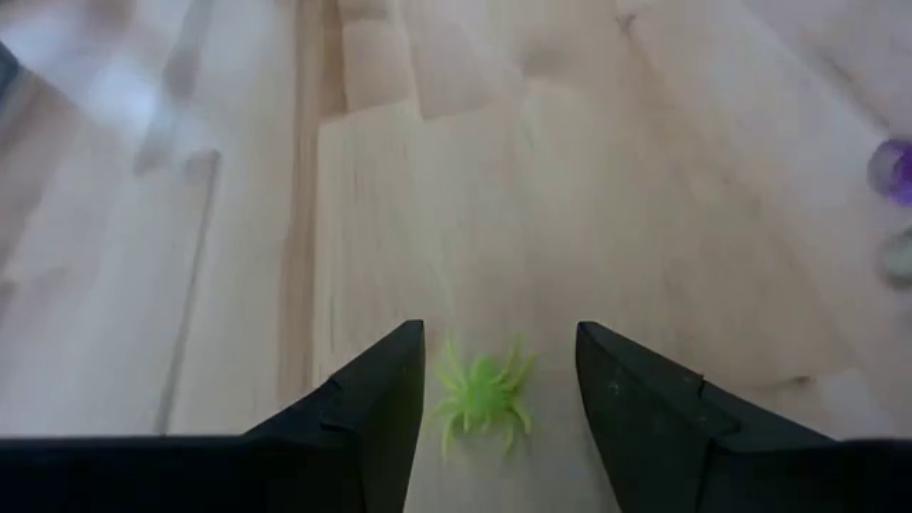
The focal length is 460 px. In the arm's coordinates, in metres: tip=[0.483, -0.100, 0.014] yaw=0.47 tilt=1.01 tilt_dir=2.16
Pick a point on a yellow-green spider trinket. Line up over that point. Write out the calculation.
Yellow-green spider trinket: at (482, 392)
Spot straight below the gripper: (508, 363)
Gap right in the picture ≈ -0.007 m
Gap up in the picture ≈ -0.007 m
Picture right, in the arm's axes = (cos(yaw), sin(yaw)) = (cos(0.47), sin(0.47)) = (0.892, 0.453)
Picture up, in the arm's axes = (-sin(yaw), cos(yaw)) = (-0.453, 0.892)
Move = gap right × picture right + gap up × picture up = -0.007 × (0.892, 0.453) + (-0.007) × (-0.453, 0.892) = (-0.003, -0.009) m
Target = tip + move = (0.483, -0.100) + (-0.003, -0.009) = (0.480, -0.109) m
Distance to move = √((-0.003)² + (-0.009)²) = 0.009 m
Lined up already (within 0.02 m)? 0.009 < 0.02, so yes
